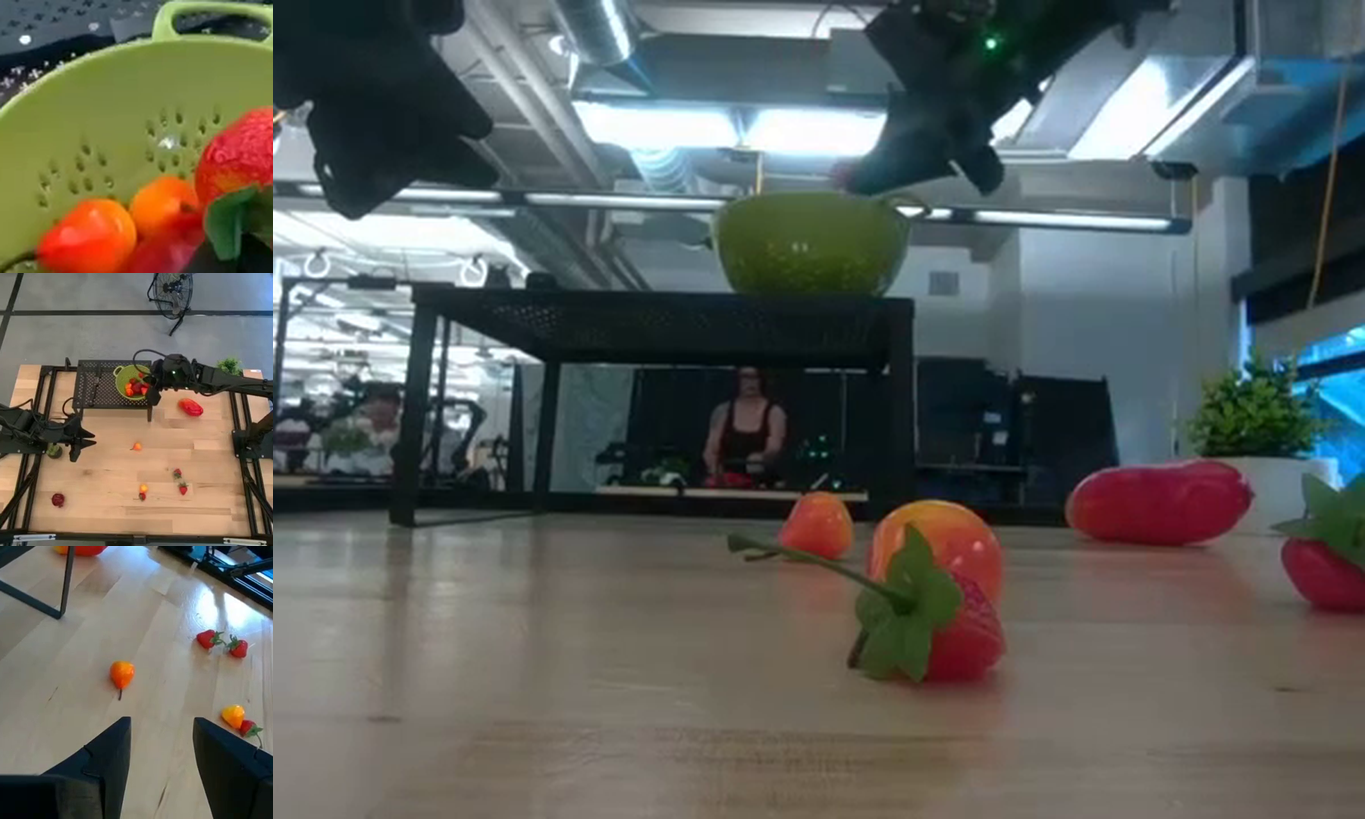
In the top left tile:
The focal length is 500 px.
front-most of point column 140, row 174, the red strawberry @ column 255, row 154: the red strawberry @ column 255, row 154
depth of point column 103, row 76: 0.19 metres
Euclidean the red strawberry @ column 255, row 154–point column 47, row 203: 0.11 metres
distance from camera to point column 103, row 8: 0.33 metres
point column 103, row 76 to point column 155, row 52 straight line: 0.02 metres
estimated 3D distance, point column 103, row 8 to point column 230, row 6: 0.14 metres
